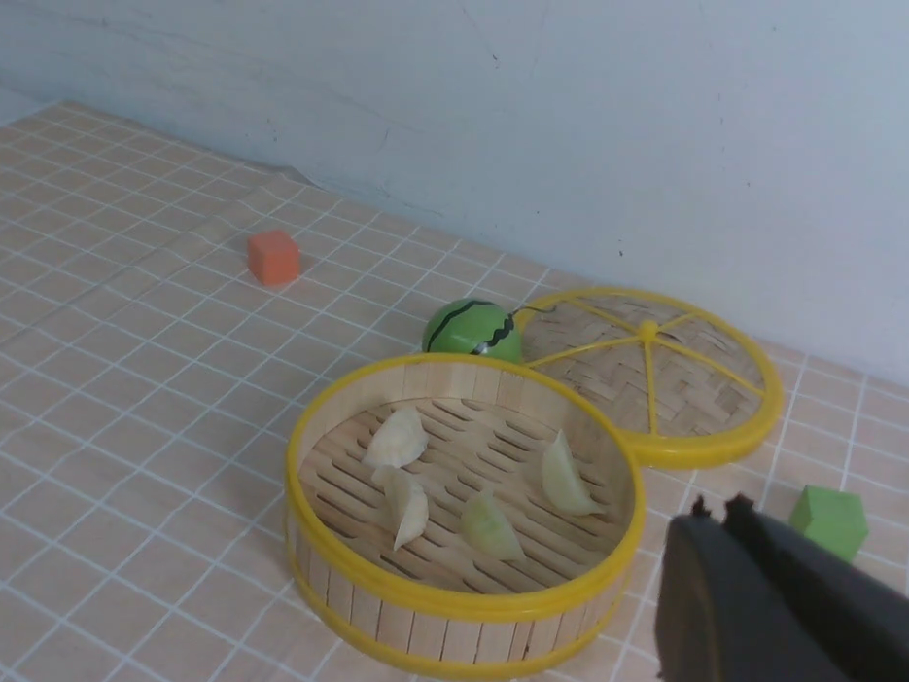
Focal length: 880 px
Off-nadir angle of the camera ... 55 deg
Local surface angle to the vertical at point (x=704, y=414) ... 79 deg
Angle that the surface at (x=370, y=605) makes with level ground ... 90 deg
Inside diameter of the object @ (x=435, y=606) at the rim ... 21.1 cm
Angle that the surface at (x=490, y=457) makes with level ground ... 2 deg
